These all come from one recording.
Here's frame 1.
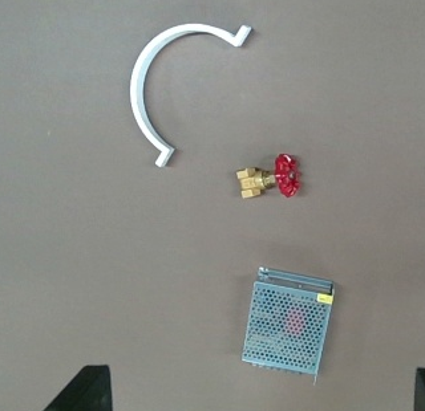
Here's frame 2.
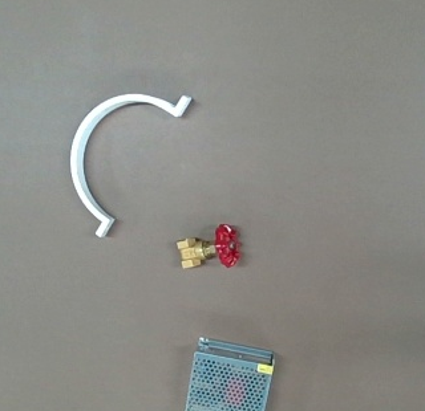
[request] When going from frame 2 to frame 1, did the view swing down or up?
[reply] down
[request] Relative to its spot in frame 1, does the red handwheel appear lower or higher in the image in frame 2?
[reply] lower
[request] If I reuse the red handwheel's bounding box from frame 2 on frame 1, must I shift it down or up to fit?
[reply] up
